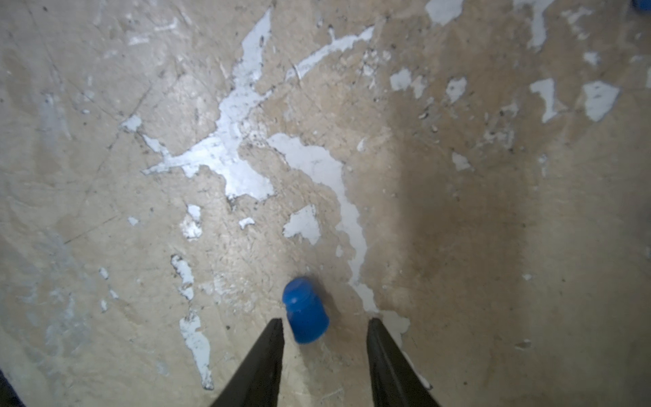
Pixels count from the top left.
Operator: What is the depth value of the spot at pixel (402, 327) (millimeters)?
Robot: 112 mm
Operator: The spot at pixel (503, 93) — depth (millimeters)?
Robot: 89 mm
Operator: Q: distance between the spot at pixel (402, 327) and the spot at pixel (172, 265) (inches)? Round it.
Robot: 4 in
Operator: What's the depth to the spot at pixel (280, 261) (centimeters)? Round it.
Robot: 10 cm
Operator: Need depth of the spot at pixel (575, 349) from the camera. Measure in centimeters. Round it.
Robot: 12 cm
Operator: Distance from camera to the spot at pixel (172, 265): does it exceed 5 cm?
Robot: Yes
